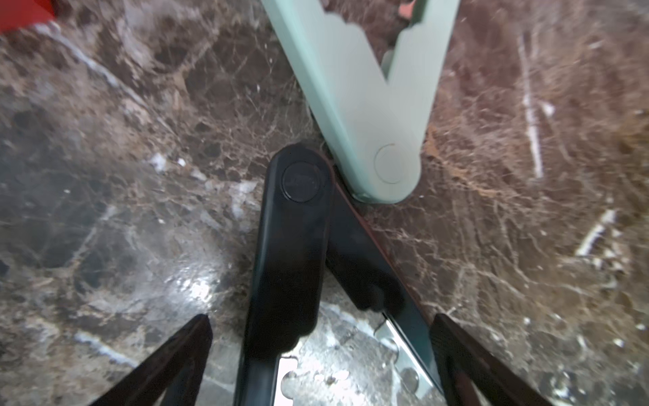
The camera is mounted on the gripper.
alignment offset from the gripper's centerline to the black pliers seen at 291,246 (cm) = left 1.1 / up 2.8
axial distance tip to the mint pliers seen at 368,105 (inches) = 1.8
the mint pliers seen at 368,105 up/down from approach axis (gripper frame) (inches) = up 3.0
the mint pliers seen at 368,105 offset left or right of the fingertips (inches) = right 0.9
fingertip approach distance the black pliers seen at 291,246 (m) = 0.014
